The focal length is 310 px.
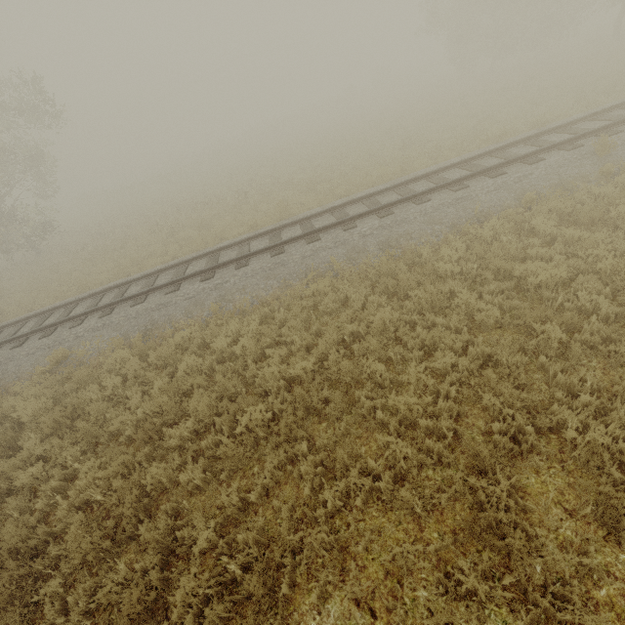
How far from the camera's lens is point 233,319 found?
8445 mm

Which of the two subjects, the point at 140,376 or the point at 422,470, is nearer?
the point at 422,470

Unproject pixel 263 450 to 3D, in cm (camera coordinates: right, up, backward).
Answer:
(-82, -230, -521)

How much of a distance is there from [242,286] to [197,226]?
9272 mm

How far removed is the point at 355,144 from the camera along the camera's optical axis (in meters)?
21.8

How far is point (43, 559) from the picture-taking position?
455cm

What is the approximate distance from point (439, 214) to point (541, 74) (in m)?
20.1

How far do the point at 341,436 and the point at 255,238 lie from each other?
337 inches

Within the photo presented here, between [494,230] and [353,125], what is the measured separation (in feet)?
85.9

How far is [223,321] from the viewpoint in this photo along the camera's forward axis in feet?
28.0

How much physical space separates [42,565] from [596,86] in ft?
85.1

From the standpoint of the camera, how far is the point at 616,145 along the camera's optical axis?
30.4 feet

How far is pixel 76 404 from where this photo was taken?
7285 millimetres

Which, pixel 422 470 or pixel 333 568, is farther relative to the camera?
pixel 422 470

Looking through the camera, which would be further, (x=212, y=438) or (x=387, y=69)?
(x=387, y=69)

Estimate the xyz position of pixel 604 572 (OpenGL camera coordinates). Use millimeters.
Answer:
(2768, -2463, -2957)

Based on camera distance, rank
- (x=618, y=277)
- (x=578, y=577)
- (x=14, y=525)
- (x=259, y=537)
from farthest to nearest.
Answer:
(x=618, y=277)
(x=14, y=525)
(x=259, y=537)
(x=578, y=577)

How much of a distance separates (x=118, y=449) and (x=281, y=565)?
431cm

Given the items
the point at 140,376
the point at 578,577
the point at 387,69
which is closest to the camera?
the point at 578,577

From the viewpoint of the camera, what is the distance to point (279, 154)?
28594 mm

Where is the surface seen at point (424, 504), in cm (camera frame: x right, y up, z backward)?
(136, -233, -380)
